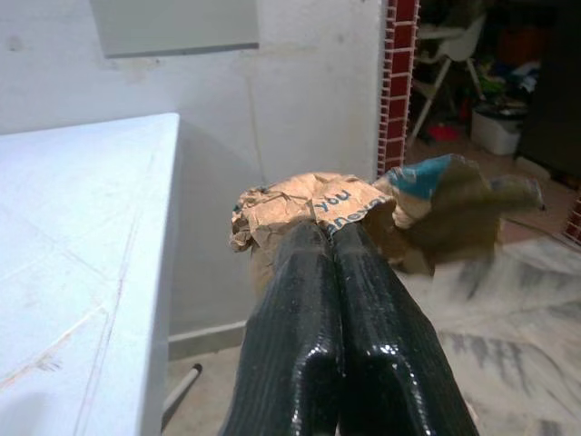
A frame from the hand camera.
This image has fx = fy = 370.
What's the camera's distance to the crumpled brown paper wrapper located at (363, 213) (centimeters)? Leave out the unit. 10.5
What's the camera's distance to the point at (310, 115) (centimeters)? Leave out the unit. 88.4
What's the camera's distance to the point at (98, 32) (centimeters)? Leave out the unit. 72.5
What's the camera's distance to the point at (111, 161) (centimeters)? Leave out the unit. 58.0
What's the camera's distance to the point at (512, 394) (centimeters)? Leave out the unit. 99.6
What's the camera's distance to the point at (287, 17) (centimeters)? Leave out the unit. 78.4
How far off is the point at (111, 161) from the crumpled brown paper wrapper located at (363, 213) (centimeters)? Leave out the unit. 57.2
